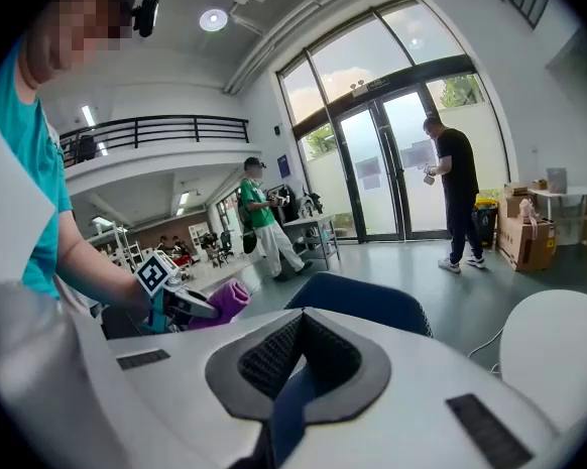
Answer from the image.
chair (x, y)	(x=368, y=301)
